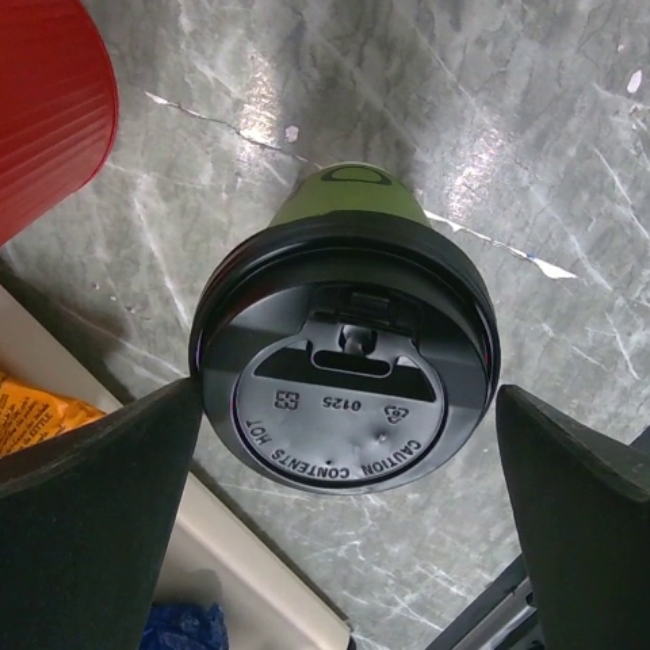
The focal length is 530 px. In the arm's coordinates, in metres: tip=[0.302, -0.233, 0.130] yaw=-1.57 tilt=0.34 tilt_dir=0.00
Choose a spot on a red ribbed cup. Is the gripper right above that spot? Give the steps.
Red ribbed cup: at (25, 73)
Going straight down, the gripper lands at: (346, 391)
Error right in the picture ~ -0.100 m
Error up in the picture ~ 0.076 m
Picture right, in the arm's axes = (cos(yaw), sin(yaw)) = (cos(-1.57), sin(-1.57)) = (0.001, -1.000)
Picture up, in the arm's axes = (-sin(yaw), cos(yaw)) = (1.000, 0.001)
Move = error right * picture right + error up * picture up = -0.100 * (0.001, -1.000) + 0.076 * (1.000, 0.001) = (0.076, 0.100) m
Goal = tip + move = (0.302, -0.233) + (0.076, 0.100) = (0.378, -0.133) m
Length of the move = sqrt(0.076**2 + 0.100**2) = 0.126 m
Lined up (within 0.02 m)? 0.126 >= 0.02, so no
